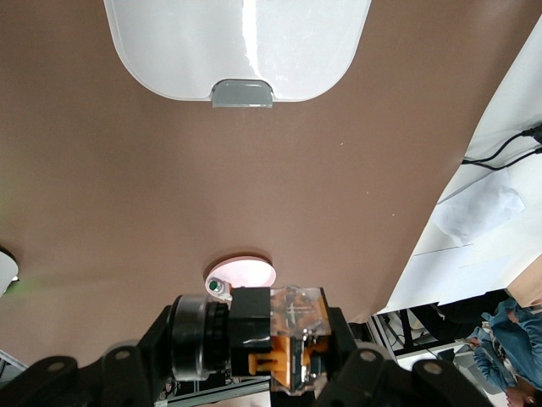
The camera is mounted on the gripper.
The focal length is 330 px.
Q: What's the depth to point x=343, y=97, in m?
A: Close to 0.543 m.
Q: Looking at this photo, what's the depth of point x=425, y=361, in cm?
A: It's 10.7 cm away.
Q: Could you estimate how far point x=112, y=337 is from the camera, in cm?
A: Maybe 93.9 cm.
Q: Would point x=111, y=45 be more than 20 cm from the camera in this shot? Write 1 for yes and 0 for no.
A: 1
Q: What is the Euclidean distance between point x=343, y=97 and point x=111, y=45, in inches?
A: Estimated: 13.7 in.
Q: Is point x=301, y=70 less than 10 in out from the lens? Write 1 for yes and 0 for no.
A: 0
